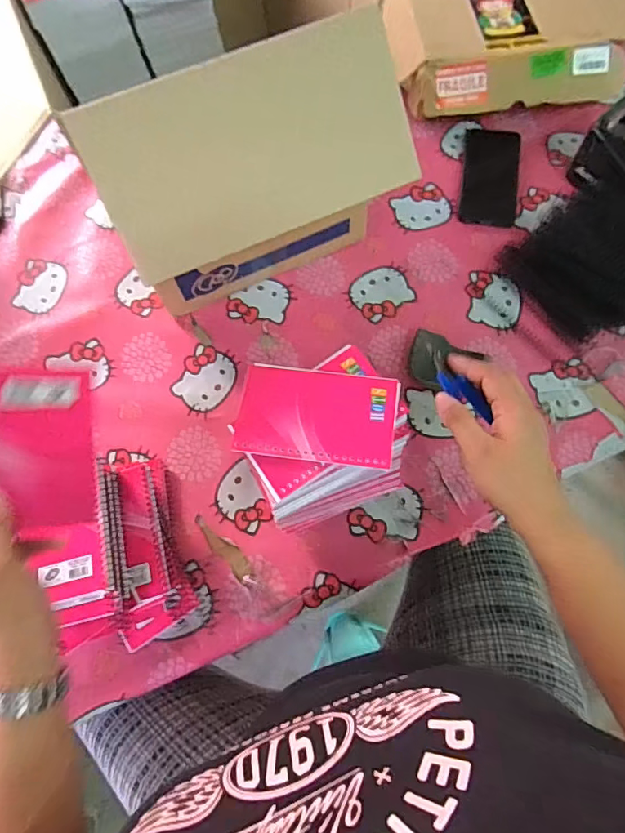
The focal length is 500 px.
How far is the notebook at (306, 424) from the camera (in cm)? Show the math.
Opposite edges: (238, 409), (394, 426)
Physical size ≈ 13.4 cm
Size in pixels = sqrt((394 - 238)^2 + (426 - 409)^2) = 157 px
Depth = focal length * physical size / size in pixels = 500 * 13.4 / 157 = 42.7 cm
